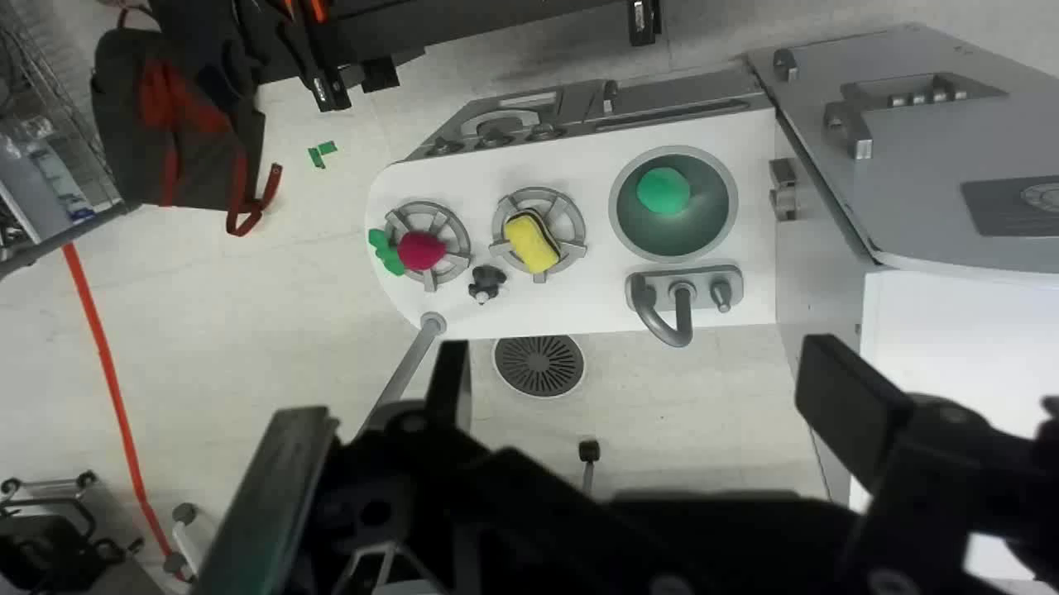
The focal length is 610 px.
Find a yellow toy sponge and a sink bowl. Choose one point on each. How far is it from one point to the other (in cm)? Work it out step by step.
Yellow toy sponge: at (534, 246), depth: about 80.2 cm
Sink bowl: at (671, 238), depth: about 82.8 cm
Difference across the image: about 18.7 cm
Depth difference = 82.8 - 80.2 = 2.6 cm
Straight-line distance = sqrt(difference across the image^2 + depth difference^2) = sqrt(18.7^2 + 2.6^2) = 18.9 cm
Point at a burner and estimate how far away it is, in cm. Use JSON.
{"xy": [553, 205], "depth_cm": 82.9}
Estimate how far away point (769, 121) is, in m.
0.72
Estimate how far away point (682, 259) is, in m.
0.82
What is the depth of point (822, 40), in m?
1.01
